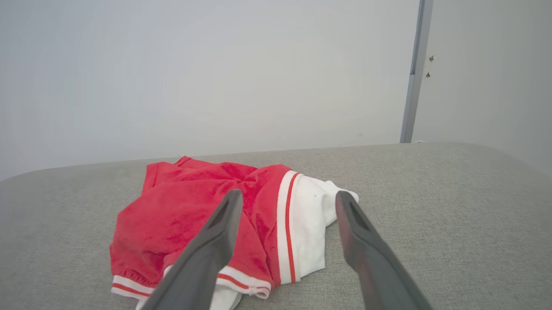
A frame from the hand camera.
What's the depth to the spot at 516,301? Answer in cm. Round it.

about 16 cm

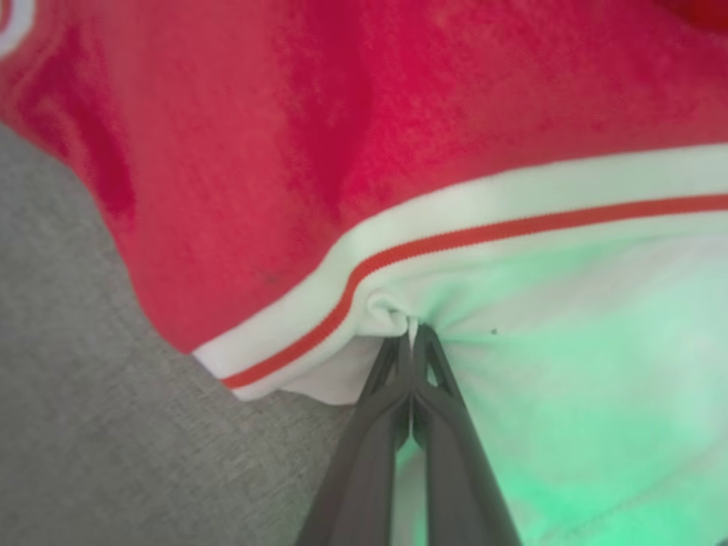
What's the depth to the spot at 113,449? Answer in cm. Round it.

about 9 cm

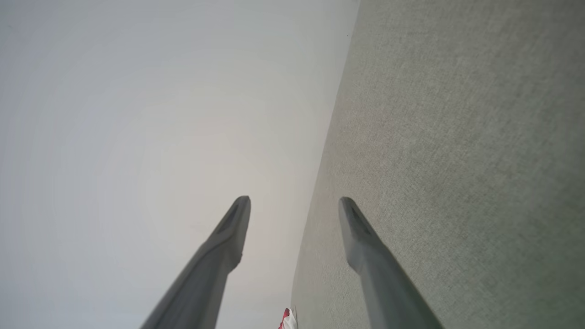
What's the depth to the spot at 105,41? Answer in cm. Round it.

about 45 cm

